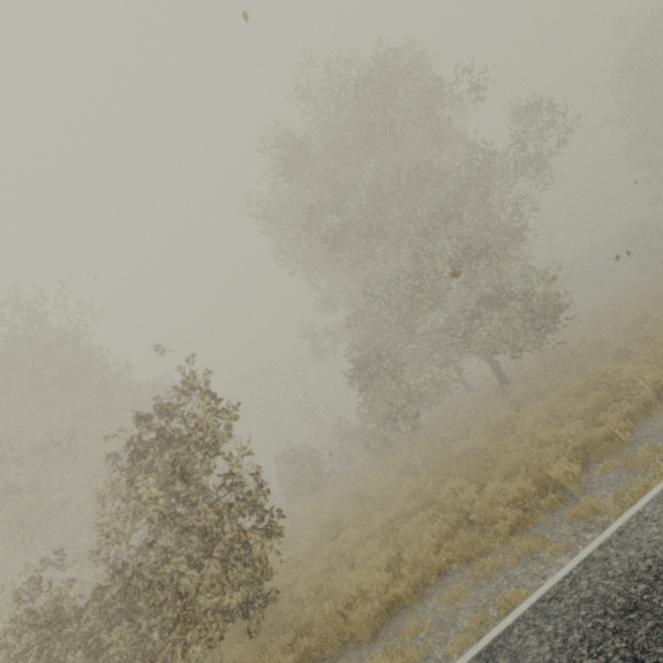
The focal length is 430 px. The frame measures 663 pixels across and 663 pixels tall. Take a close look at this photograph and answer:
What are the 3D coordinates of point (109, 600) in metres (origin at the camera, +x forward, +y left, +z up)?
(8.66, 4.61, -5.59)

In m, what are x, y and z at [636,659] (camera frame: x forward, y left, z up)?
(3.34, -2.37, -2.56)

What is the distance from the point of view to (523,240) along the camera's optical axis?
21.0 metres

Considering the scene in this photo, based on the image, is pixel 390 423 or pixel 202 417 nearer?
pixel 202 417

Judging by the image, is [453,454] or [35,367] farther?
[35,367]

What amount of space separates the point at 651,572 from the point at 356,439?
2947cm

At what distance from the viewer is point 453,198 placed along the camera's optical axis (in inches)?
704

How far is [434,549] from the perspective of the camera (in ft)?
23.6

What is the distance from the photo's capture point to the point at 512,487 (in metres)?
7.59

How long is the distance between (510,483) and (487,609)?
10.1 ft

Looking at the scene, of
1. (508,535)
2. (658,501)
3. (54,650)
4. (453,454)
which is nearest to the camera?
(658,501)

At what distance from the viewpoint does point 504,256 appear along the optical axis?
1564 cm

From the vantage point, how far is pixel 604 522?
5869mm

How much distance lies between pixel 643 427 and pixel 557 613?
17.3 ft

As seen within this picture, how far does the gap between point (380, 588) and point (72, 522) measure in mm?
15863

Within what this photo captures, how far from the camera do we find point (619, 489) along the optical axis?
650 centimetres

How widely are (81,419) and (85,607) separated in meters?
13.5

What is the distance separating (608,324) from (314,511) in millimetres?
16950

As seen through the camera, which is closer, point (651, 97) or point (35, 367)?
point (35, 367)

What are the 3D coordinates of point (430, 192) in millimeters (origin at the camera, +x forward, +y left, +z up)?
(20302, -4550, 6416)

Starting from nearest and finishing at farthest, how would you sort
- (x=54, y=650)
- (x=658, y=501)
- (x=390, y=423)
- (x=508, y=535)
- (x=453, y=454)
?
(x=658, y=501) < (x=508, y=535) < (x=54, y=650) < (x=453, y=454) < (x=390, y=423)

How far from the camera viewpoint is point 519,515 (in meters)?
7.12
